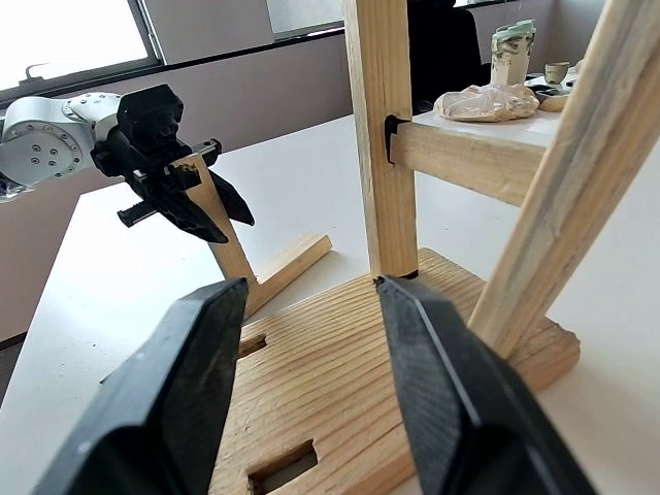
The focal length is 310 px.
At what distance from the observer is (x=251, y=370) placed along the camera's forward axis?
20.0 cm

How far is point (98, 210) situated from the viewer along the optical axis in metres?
0.590

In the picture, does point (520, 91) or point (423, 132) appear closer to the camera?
point (423, 132)

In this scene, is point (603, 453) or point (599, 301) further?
point (599, 301)

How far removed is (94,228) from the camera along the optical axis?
0.521 m

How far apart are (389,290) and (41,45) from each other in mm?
1532

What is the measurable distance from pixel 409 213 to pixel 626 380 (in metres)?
0.163

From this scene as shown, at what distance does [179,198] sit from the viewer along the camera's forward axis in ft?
0.803

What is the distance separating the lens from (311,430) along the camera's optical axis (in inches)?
6.48

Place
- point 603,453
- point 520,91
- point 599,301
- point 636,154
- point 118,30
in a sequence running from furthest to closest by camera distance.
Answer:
point 118,30 → point 520,91 → point 599,301 → point 603,453 → point 636,154

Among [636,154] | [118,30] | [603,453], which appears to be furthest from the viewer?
[118,30]

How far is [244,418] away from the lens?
0.176 m

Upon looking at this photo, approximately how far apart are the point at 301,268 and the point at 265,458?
0.616 feet

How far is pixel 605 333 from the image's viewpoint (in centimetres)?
20.9

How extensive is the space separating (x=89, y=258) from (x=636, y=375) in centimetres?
57.4

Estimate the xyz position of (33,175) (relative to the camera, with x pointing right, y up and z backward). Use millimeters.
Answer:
(-258, 80, -276)

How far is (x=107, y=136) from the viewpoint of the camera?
270 millimetres

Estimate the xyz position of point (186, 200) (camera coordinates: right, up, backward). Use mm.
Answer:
(-107, 50, -243)

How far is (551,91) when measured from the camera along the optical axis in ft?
2.070

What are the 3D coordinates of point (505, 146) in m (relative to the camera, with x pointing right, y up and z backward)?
(0.085, 0.055, -0.146)

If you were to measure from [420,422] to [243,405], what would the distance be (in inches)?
5.43

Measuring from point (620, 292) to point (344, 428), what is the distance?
0.763 feet
